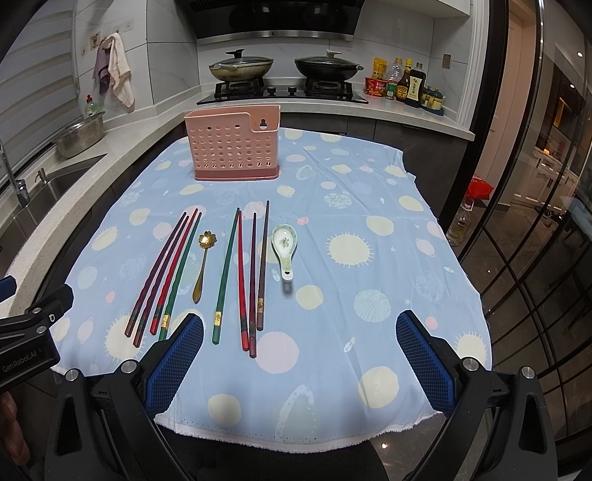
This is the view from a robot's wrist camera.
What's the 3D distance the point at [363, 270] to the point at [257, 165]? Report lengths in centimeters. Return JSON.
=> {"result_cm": 29.6}
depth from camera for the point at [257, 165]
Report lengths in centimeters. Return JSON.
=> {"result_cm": 46.0}
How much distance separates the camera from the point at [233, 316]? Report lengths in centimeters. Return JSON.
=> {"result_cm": 25.9}
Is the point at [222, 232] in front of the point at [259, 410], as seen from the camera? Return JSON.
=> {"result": false}
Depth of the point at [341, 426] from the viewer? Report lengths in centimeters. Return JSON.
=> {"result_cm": 17.1}
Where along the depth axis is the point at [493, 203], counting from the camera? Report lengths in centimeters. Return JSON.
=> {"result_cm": 78.5}
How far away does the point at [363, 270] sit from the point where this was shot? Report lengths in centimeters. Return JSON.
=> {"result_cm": 31.3}
